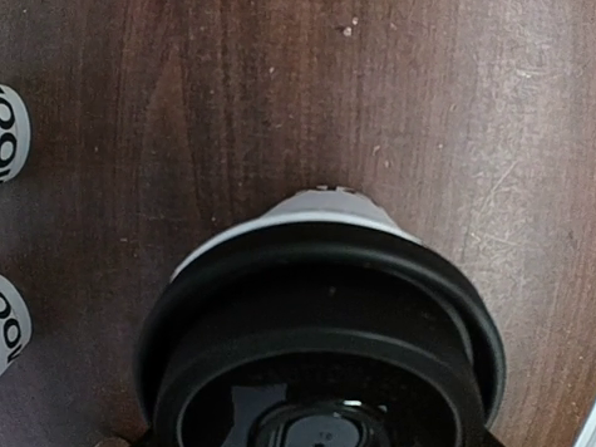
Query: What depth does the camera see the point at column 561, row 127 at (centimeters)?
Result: 17.7 cm.
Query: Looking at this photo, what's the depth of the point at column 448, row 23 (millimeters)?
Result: It's 172 mm away.
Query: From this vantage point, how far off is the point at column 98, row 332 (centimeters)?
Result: Somewhere near 23.9 cm.
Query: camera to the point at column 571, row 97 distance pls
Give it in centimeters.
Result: 17.2 cm or so.
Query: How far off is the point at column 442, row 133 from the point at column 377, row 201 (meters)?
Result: It comes to 0.045 m.
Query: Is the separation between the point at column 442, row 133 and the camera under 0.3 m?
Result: yes
